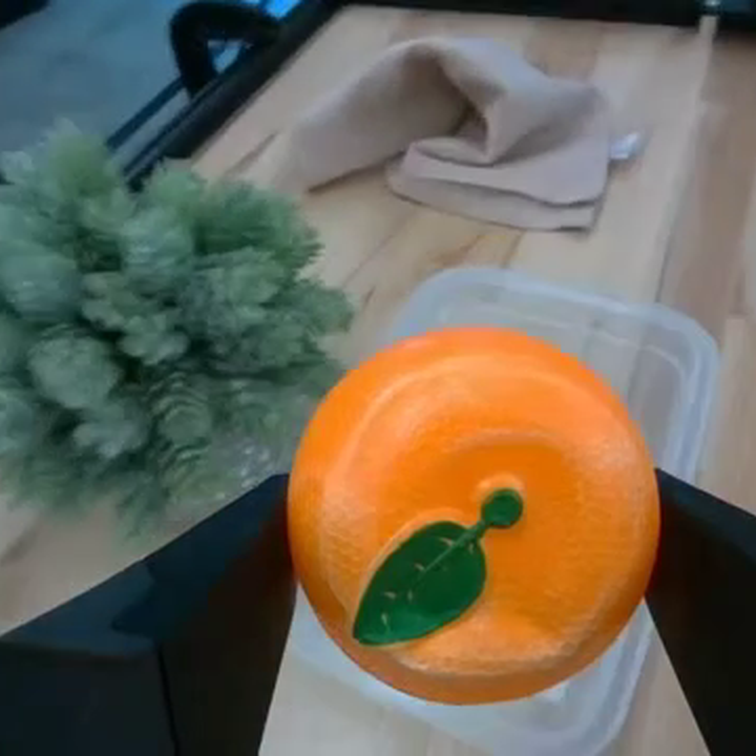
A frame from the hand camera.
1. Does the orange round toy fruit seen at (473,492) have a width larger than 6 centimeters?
No
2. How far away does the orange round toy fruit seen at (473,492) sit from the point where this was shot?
Around 8.4 centimeters
